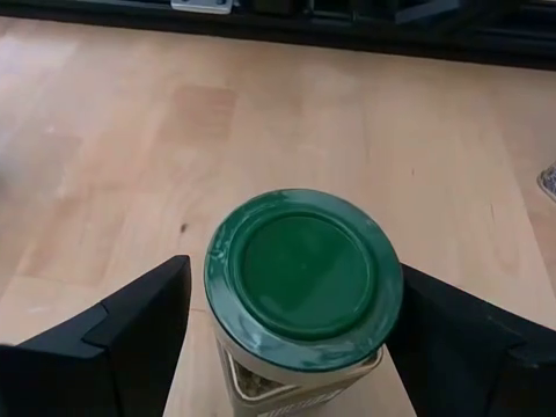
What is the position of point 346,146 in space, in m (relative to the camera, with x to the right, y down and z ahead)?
(0.045, -0.041, 0.252)

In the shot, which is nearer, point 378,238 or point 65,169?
point 378,238

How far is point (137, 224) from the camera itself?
0.675 ft

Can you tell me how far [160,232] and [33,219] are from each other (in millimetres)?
74

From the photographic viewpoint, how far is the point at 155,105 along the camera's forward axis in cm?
26.2

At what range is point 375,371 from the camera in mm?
173

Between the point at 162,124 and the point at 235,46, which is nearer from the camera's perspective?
the point at 162,124

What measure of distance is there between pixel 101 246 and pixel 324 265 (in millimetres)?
155

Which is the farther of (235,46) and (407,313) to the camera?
(235,46)

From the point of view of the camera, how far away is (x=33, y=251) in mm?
190

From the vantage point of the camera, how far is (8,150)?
0.749 feet

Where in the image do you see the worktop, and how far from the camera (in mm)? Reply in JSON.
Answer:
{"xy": [80, 174], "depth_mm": 222}

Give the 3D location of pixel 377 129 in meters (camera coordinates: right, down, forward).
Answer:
(0.067, -0.054, 0.264)

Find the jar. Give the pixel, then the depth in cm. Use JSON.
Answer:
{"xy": [302, 304], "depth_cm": 7.8}

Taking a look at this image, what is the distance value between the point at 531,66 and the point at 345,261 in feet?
1.076

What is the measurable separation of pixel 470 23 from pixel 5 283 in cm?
36.2

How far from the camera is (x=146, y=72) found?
0.927 feet

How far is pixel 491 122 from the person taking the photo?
0.909 ft

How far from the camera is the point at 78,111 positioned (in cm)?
25.3
